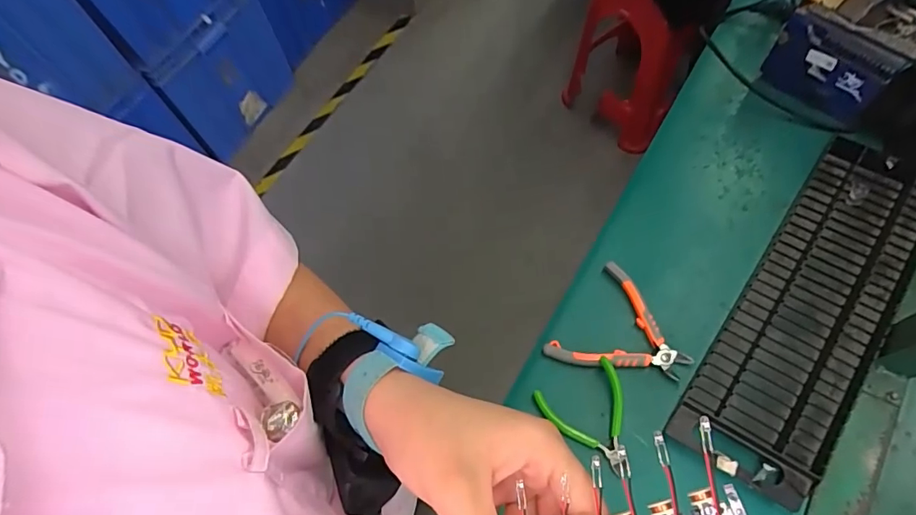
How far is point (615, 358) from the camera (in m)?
0.527
